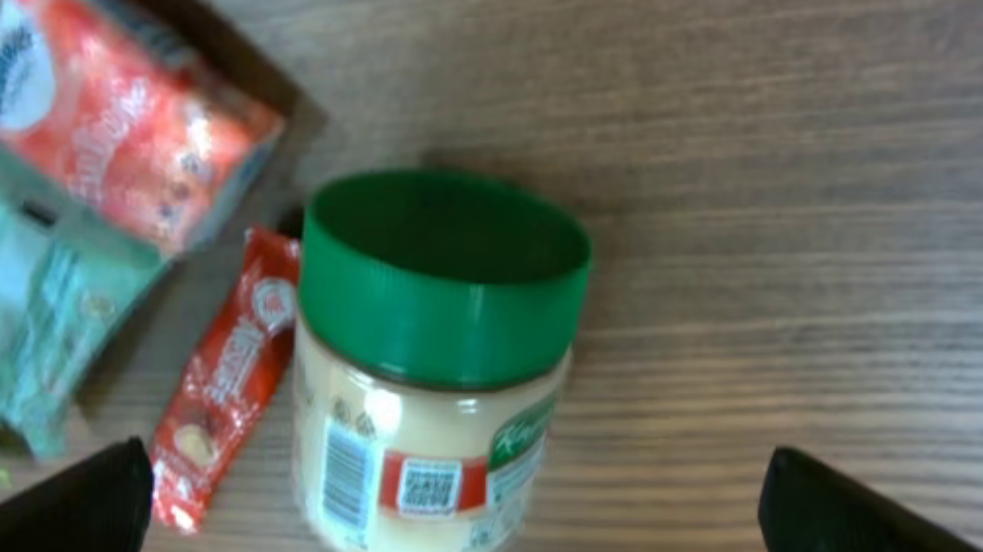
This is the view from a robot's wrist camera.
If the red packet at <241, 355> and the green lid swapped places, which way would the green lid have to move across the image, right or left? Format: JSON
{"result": "left"}

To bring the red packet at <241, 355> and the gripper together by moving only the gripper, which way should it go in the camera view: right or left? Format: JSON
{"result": "left"}

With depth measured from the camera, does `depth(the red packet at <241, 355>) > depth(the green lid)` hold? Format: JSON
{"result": "yes"}

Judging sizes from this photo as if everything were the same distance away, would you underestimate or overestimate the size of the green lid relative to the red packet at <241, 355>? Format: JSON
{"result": "overestimate"}

